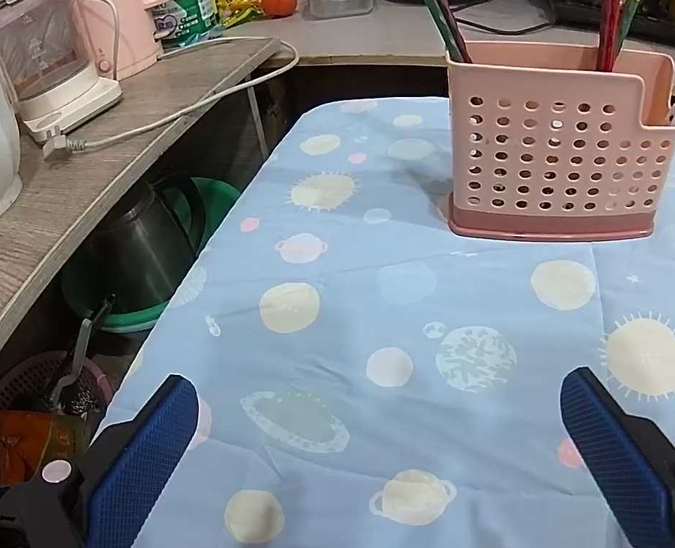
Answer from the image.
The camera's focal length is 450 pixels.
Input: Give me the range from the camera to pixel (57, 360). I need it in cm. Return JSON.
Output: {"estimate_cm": 55.4}
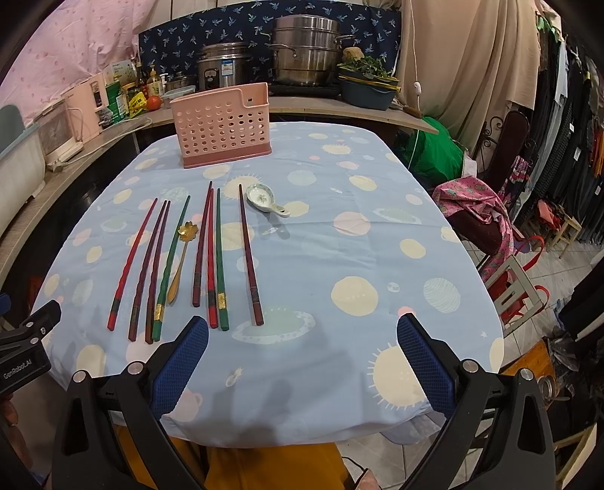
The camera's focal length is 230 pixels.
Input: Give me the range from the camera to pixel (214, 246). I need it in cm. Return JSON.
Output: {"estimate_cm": 27.1}
